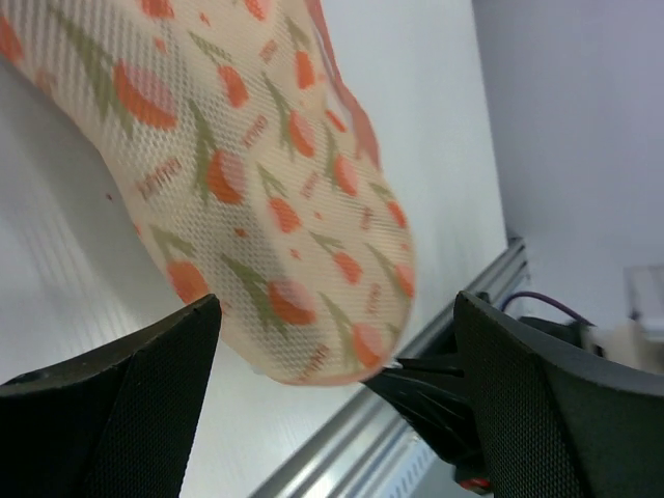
At what distance from the camera does pixel (x=306, y=74) appear? (in m)
Answer:
The distance between the lens and pixel (x=306, y=74) is 0.259 metres.
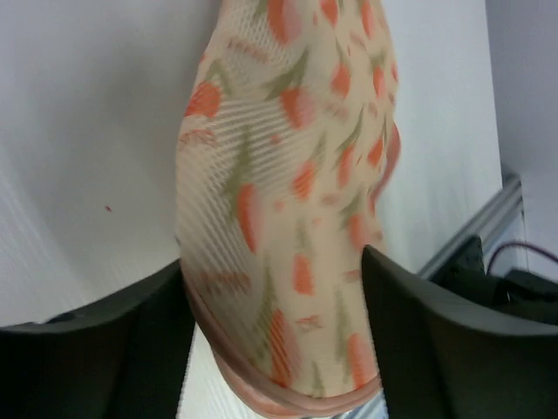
At what distance from the camera does pixel (x=89, y=356) appear? (in m)
Answer:
The distance between the lens and pixel (x=89, y=356) is 0.064 metres.
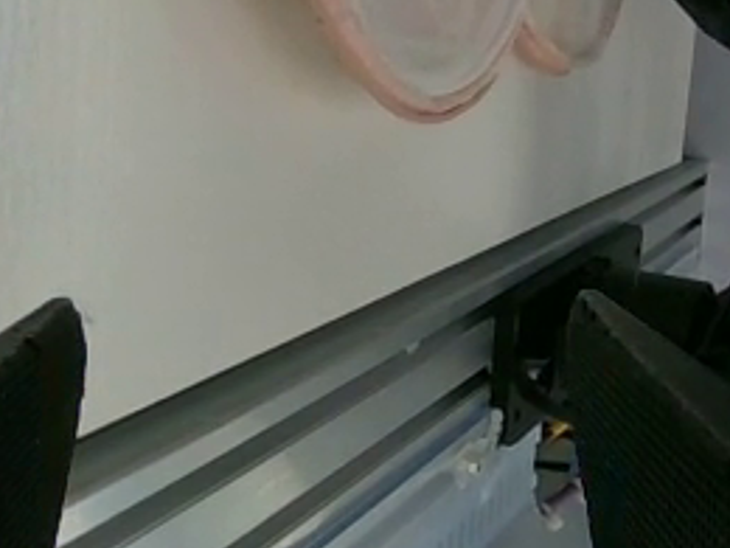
At what distance from the camera does pixel (x=313, y=144) appear? (in m)
Answer:
The distance between the lens and pixel (x=313, y=144) is 0.328 metres.
